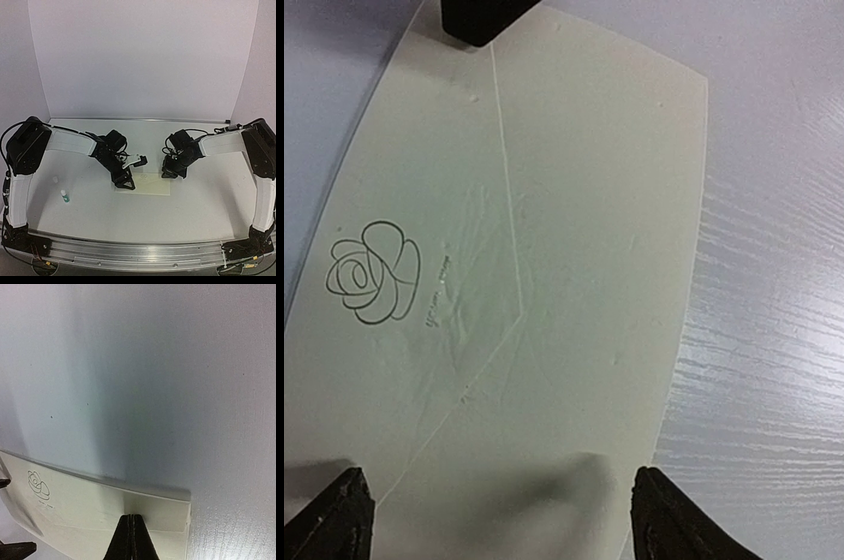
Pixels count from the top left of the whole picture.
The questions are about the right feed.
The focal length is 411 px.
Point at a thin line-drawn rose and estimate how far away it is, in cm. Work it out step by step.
Position in the image: (377, 274)
Opposite edges: (343, 306), (411, 239)
Span in the image = sqrt((411 - 343)**2 + (306 - 239)**2) = 95 px
Actual span ~ 2.5 cm
Depth = focal length * actual span / span in the image = 411 * 2.5 / 95 = 10.8 cm
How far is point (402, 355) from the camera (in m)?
0.100
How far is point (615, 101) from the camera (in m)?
0.121
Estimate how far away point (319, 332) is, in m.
0.097
